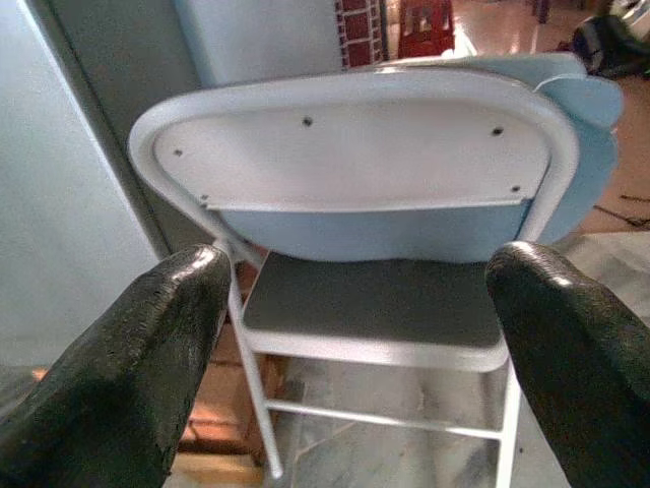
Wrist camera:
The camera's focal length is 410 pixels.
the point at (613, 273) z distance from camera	101.6 cm
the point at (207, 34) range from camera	80.6 cm
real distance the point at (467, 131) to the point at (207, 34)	68.0 cm
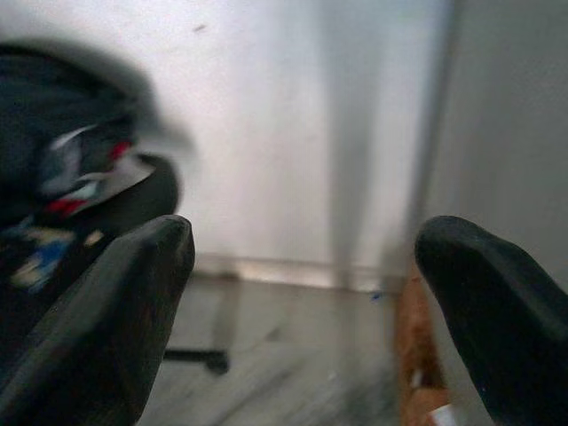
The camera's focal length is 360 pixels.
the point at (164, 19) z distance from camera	60.0 cm
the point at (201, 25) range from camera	59.3 cm
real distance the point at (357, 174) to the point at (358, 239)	17.9 cm
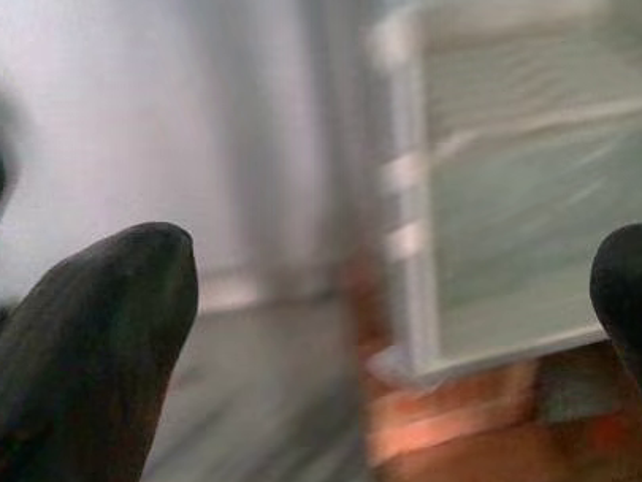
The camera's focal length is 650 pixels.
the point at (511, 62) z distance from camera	86.0 cm
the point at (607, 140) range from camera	73.2 cm
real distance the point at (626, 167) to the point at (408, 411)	42.1 cm
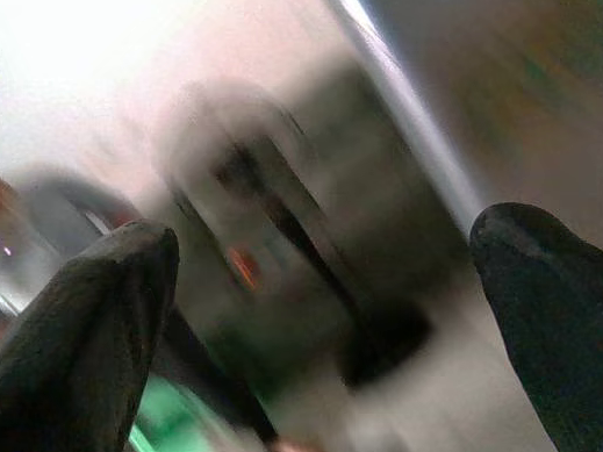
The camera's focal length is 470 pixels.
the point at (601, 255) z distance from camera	7.5 cm
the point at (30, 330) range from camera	6.2 cm
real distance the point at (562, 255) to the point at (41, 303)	8.0 cm
